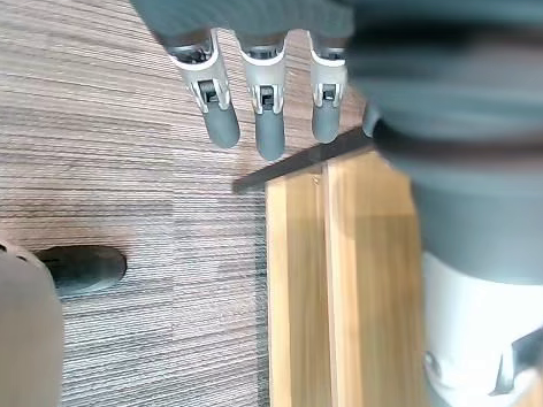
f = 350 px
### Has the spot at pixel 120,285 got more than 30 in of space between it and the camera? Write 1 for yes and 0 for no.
0

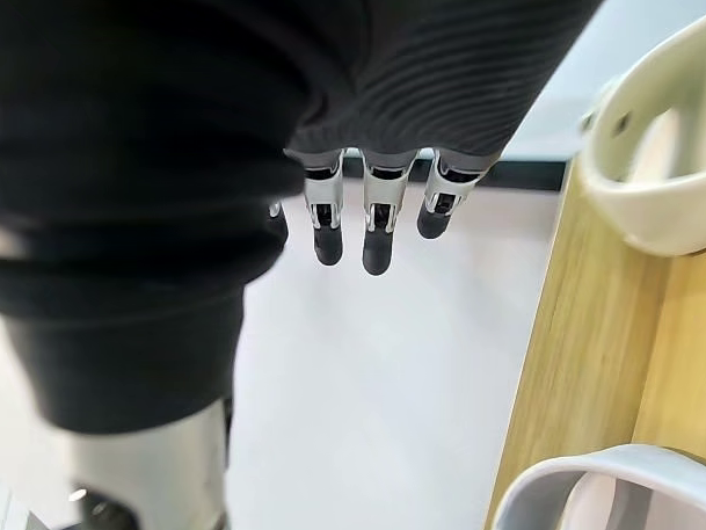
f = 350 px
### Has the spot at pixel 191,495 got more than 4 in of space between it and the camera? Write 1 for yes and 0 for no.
0

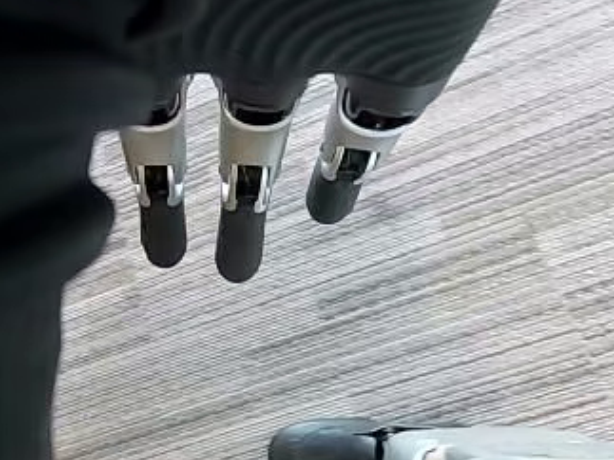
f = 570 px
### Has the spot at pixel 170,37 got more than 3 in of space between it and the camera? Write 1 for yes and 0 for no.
0

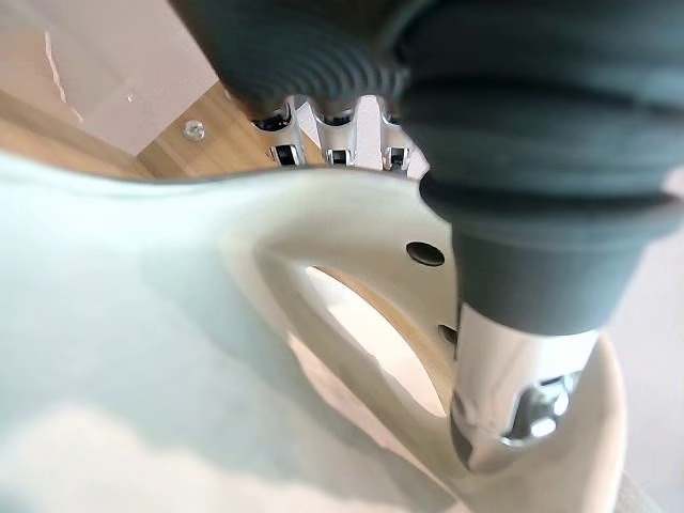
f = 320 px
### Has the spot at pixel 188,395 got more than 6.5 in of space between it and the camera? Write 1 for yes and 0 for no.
0

